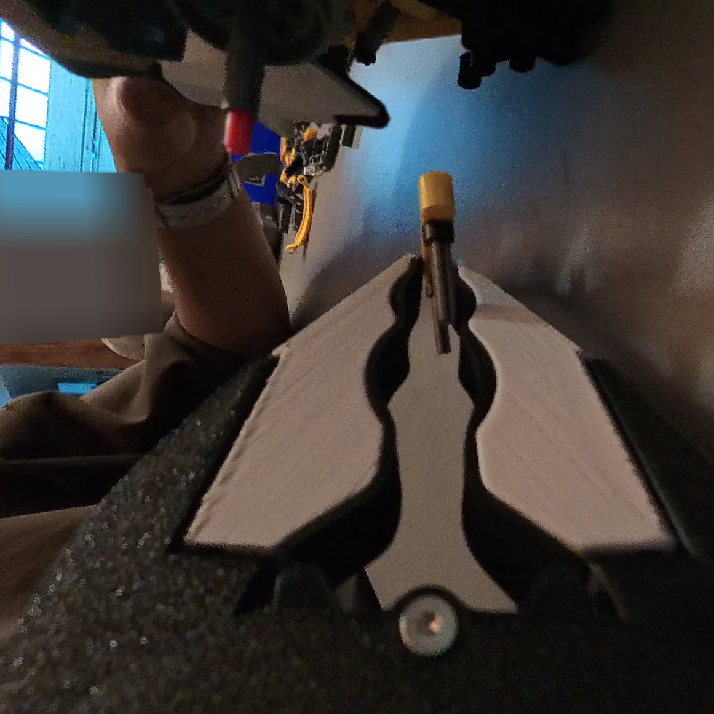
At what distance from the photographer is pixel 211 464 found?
3.18 inches

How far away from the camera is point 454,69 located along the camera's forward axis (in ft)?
0.653

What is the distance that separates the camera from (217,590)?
0.215 ft

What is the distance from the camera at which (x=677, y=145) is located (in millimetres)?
95

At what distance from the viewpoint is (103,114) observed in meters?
0.233

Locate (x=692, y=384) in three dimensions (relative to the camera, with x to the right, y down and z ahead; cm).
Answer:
(6.9, 0.5, 9.1)

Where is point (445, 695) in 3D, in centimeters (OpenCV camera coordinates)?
(0.9, 3.2, 5.0)

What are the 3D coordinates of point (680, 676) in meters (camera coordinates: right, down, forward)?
(0.032, 0.031, 0.047)

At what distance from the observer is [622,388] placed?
0.082 m

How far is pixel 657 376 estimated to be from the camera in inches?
3.90

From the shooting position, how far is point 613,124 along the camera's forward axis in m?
0.112

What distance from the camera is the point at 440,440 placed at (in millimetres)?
195
